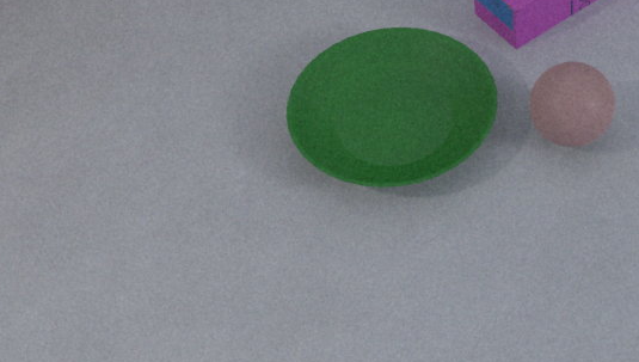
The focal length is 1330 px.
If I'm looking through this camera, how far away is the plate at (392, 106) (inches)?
36.7
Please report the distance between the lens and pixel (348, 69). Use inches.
37.4
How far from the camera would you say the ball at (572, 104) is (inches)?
33.6
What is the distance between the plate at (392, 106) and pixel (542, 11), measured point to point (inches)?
5.1
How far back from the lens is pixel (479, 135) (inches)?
34.9
